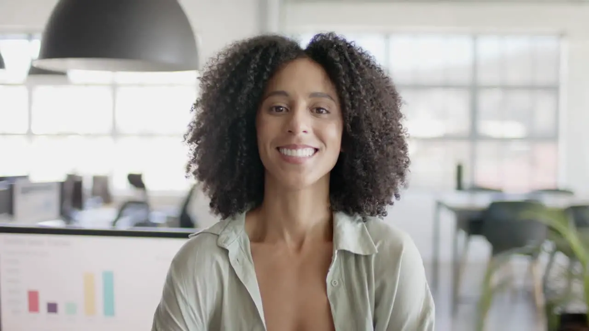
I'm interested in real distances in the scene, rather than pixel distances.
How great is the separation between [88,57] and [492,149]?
18.5 ft

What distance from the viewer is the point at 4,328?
4.49 ft

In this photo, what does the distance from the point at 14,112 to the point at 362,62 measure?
22.4 ft

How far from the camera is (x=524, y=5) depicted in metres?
6.14

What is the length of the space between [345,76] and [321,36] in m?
0.11

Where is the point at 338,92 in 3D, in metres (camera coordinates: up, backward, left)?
(0.14, -1.09, -0.09)

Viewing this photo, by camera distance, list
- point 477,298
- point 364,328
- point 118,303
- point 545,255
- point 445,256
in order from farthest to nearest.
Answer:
point 445,256, point 545,255, point 477,298, point 118,303, point 364,328

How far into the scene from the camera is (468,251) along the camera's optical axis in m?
5.32

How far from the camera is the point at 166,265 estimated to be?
134 centimetres

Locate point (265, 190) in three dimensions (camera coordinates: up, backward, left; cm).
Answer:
(-5, -116, 6)

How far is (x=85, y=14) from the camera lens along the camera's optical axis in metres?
1.56

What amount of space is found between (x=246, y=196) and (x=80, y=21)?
0.78 metres

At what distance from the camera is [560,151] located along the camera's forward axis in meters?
6.31

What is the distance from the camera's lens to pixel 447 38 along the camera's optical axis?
6.39 meters

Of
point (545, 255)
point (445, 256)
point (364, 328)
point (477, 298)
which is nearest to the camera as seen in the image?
point (364, 328)

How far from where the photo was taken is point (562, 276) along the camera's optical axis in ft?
6.75

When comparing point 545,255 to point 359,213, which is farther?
point 545,255

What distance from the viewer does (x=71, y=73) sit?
6.34 meters

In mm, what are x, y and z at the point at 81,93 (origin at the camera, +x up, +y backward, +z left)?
(898, -6855, 2643)

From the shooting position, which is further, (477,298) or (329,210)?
(477,298)

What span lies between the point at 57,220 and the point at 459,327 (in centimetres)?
283

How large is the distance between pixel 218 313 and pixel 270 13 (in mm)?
5423
